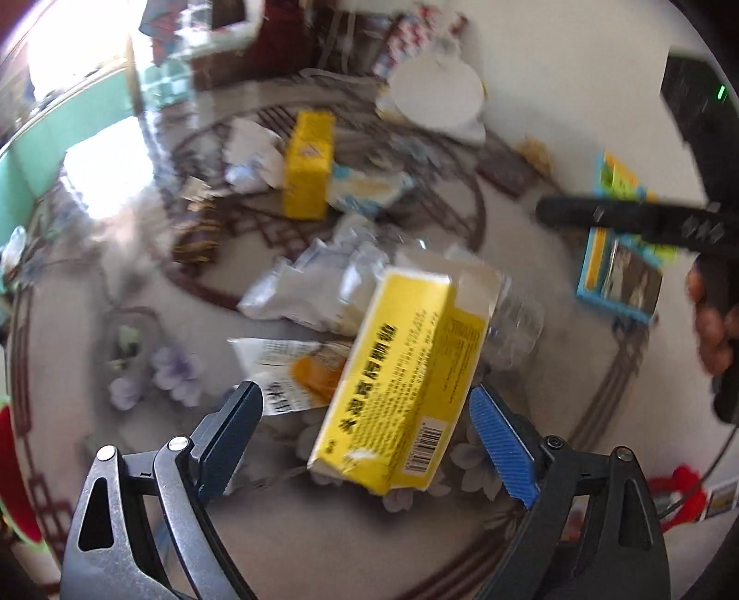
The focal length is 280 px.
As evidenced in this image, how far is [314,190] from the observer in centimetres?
22.5

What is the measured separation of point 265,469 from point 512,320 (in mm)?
237

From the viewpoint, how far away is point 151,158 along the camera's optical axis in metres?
0.283

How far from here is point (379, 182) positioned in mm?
294

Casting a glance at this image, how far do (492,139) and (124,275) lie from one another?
0.632 m

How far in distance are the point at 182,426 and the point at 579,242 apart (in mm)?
532

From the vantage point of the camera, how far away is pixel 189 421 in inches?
6.02

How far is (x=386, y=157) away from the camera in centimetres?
33.7

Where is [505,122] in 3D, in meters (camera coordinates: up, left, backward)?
(0.386, -0.300, -0.459)

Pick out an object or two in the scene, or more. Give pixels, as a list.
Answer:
- yellow carton (407, 383)

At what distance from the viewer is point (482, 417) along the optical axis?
96 millimetres

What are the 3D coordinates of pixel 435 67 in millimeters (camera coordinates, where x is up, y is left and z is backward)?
(389, -117, -335)

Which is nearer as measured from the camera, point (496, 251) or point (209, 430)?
point (209, 430)

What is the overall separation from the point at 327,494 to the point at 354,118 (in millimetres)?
486

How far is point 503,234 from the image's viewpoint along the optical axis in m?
0.301

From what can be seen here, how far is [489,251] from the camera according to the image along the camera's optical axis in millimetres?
279

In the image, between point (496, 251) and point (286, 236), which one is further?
point (496, 251)
